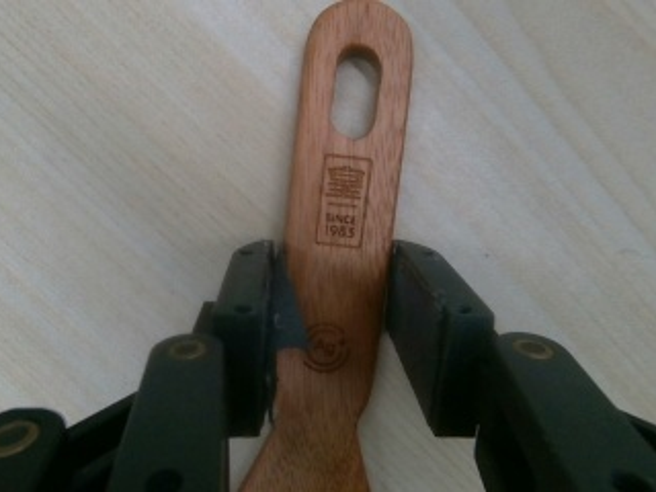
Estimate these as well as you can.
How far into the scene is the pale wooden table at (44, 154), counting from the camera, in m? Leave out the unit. 0.106
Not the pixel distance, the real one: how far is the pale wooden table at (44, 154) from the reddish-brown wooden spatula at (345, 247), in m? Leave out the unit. 0.079
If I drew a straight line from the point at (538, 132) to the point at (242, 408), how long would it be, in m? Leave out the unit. 0.099
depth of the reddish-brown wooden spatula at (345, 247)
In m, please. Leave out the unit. 0.106
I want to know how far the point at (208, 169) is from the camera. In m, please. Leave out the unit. 0.110
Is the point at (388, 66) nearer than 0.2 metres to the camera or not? yes
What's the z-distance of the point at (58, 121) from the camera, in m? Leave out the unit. 0.105
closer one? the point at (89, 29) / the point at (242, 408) point at (242, 408)
